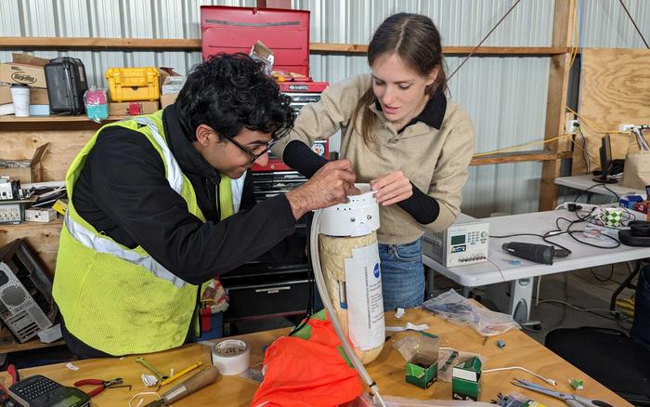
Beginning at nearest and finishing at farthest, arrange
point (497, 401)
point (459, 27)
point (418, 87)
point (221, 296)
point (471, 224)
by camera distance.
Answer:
point (497, 401) → point (418, 87) → point (471, 224) → point (221, 296) → point (459, 27)

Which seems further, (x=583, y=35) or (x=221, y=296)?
(x=583, y=35)

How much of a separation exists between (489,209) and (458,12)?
1.53 m

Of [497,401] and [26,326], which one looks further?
[26,326]

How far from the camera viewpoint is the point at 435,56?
128 cm

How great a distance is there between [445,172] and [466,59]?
234 centimetres

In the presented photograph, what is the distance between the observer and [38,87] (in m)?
2.47

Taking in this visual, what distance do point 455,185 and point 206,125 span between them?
0.75 meters

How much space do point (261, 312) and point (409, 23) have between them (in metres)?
1.78

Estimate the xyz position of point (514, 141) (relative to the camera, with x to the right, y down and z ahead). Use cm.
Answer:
(153, -50, 382)

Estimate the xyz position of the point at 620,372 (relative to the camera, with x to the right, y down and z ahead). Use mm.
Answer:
(941, 536, 1510)

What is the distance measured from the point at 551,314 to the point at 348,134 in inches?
92.2

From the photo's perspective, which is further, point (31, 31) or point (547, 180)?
point (547, 180)

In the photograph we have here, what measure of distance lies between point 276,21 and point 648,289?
2.13 m

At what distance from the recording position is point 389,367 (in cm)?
109

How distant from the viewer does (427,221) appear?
133 cm

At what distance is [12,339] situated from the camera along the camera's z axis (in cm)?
252

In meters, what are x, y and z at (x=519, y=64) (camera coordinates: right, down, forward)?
(1.50, -1.07, 3.67)

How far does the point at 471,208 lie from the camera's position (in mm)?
3768

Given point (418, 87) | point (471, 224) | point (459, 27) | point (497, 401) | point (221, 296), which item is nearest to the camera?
point (497, 401)

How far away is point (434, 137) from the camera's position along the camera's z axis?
4.60 ft

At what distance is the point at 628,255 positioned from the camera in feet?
6.62

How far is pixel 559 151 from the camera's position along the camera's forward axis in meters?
3.77
